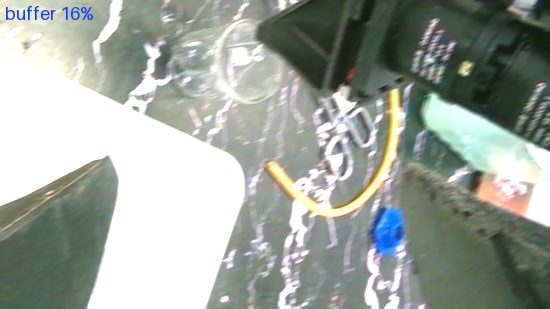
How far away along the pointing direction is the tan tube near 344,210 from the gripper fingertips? About 15.6 cm
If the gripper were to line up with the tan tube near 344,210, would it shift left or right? Right
